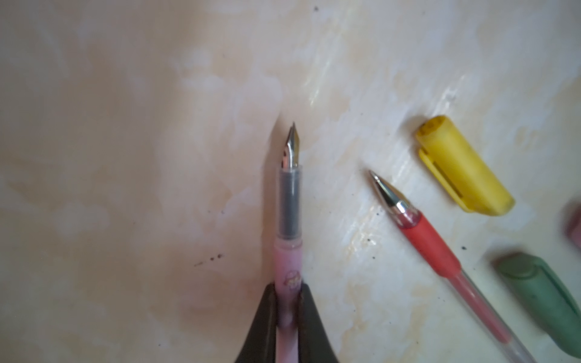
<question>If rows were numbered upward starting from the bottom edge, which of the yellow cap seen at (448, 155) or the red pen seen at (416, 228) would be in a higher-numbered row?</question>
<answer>the yellow cap</answer>
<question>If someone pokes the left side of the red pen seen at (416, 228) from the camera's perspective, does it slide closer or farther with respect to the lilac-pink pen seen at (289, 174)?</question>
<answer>farther</answer>
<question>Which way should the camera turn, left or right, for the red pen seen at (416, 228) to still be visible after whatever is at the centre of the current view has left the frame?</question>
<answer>right</answer>
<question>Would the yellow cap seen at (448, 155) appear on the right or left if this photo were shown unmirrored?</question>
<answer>right</answer>
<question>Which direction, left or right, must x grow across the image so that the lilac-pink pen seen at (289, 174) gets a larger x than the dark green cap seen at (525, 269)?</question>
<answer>left</answer>
